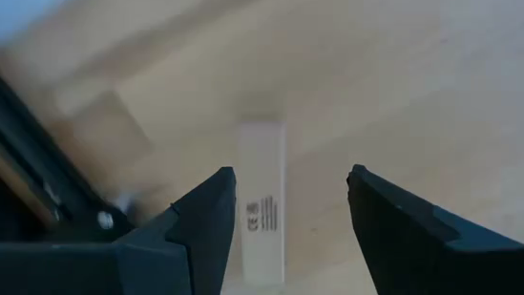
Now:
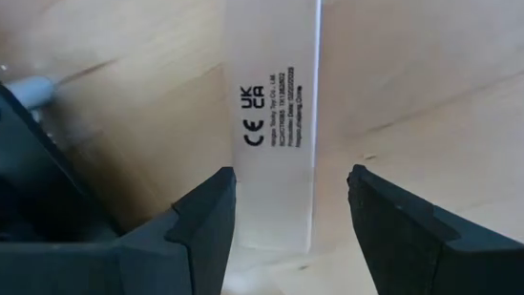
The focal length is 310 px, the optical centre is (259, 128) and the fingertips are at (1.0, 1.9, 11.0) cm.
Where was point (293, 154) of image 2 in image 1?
[273, 233]
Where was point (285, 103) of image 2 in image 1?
[268, 212]
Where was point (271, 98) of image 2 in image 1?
[261, 209]
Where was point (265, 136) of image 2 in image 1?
[258, 226]
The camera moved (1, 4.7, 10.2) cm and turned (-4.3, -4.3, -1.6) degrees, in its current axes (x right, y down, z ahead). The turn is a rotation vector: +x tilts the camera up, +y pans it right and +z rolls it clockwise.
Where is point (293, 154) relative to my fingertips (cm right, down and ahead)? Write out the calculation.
Match in image 1: (273, 233)
Lens distortion: small
Corrected for the turn = (273, 233) rotated by (4.3, 4.3, 1.6) degrees = (293, 209)
Disparity in y = 209 − 154 = 55 px
Pixels from centre = 209 − 128 = 81 px
Depth = (focal length × move down − pixels from centre × move ahead) ÷ disparity = (310 × 4.7 − 81 × 10.2) ÷ 55 = (1457 − 826.2) ÷ 55 = 630.8 ÷ 55 = 11.5 cm
Right of the camera = (x − centre x) × depth ÷ focal length = (293 − 259) × 11.5 ÷ 310 = 1.3 cm
Down from the camera = (y − centre y) × depth ÷ focal length = (154 − 128) × 11.5 ÷ 310 = 1.0 cm
Offset = (right, down, depth) − fingertips = (1.3, 1.0, 11.5) − (1.0, 1.9, 11.0) = (0.3, -0.9, 0.5) cm
Between the fingers? maybe
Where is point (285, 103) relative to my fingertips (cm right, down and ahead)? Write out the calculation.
Match in image 1: (268, 212)
Lens distortion: small
Corrected for the turn = (268, 212) rotated by (4.3, 4.3, 1.6) degrees = (289, 188)
Disparity in y = 188 − 103 = 85 px
Pixels from centre = 188 − 128 = 60 px
Depth = (focal length × move down − pixels from centre × move ahead) ÷ disparity = (310 × 4.7 − 60 × 10.2) ÷ 85 = (1457 − 612) ÷ 85 = 845 ÷ 85 = 9.9 cm
Right of the camera = (x − centre x) × depth ÷ focal length = (285 − 259) × 9.9 ÷ 310 = 0.8 cm
Down from the camera = (y − centre y) × depth ÷ focal length = (103 − 128) × 9.9 ÷ 310 = -0.8 cm
Offset = (right, down, depth) − fingertips = (0.8, -0.8, 9.9) − (1.0, 1.9, 11.0) = (-0.2, -2.7, -1.1) cm
Between the fingers? no
